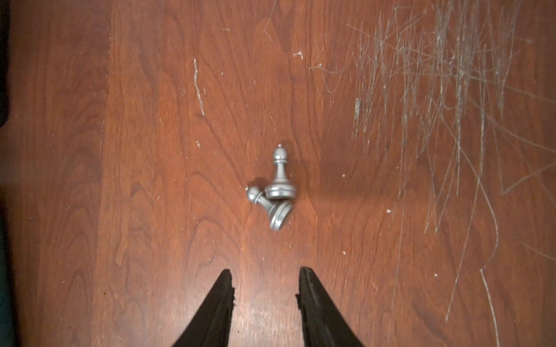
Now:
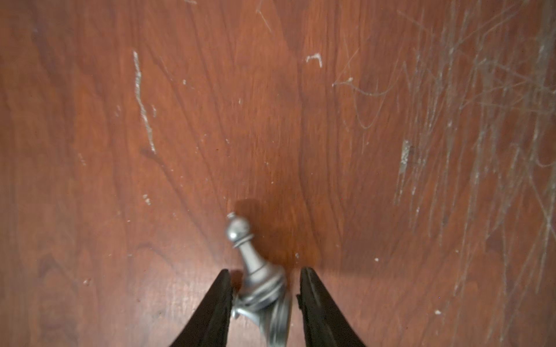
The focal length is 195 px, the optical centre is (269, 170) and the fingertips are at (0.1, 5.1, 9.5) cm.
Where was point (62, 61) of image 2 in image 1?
[154, 67]
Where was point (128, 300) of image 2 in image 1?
[184, 210]
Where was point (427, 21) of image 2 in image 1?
[364, 28]
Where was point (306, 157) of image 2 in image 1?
[295, 112]
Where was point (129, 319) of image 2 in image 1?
[184, 222]
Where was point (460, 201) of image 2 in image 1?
[396, 134]
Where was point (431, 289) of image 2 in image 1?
[382, 195]
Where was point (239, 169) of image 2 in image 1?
[254, 122]
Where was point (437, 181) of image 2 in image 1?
[379, 122]
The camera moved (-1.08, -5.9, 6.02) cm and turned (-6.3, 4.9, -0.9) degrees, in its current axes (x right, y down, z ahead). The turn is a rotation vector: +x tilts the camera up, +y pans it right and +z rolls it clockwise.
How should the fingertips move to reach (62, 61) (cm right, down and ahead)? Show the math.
Same point in image 1: (154, 67)
Lens distortion: small
With the camera's turn undone = (154, 67) rotated by (6.3, -4.9, 0.9) degrees = (123, 28)
Disparity in x = 123 - 62 = 61 px
Pixels from centre = 123 - 269 = -146 px
Depth = (focal length * move right - pixels from centre * move ahead) / disparity = (195 * (-1.08) - (-146) * 6.02) / 61 = (-210.6 - (-878.92)) / 61 = 668.32 / 61 = 11.0 cm
Right of the camera ≈ -11.7 cm
Down from the camera ≈ -5.8 cm
From the fingertips = (right, down, depth) - fingertips = (-11.7, -5.8, 11.0) - (0.1, 5.1, 9.5) = (-11.8, -10.9, 1.5) cm
Between the fingers? no
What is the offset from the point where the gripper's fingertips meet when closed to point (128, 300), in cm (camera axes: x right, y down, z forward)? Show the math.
Same point in image 1: (184, 210)
Lens distortion: small
With the camera's turn undone = (184, 210) rotated by (6.3, -4.9, 0.9) degrees = (164, 188)
Disparity in y = 188 - 300 = -112 px
Pixels from centre = 188 - 170 = 18 px
Depth = (focal length * move down - pixels from centre * move ahead) / disparity = (195 * (-5.9) - 18 * 6.02) / (-112) = (-1150.5 - 108.36) / (-112) = -1258.86 / (-112) = 11.2 cm
Right of the camera ≈ -8.1 cm
Down from the camera ≈ 7.0 cm
From the fingertips = (right, down, depth) - fingertips = (-8.1, 7.0, 11.2) - (0.1, 5.1, 9.5) = (-8.2, 1.9, 1.7) cm
Between the fingers? no
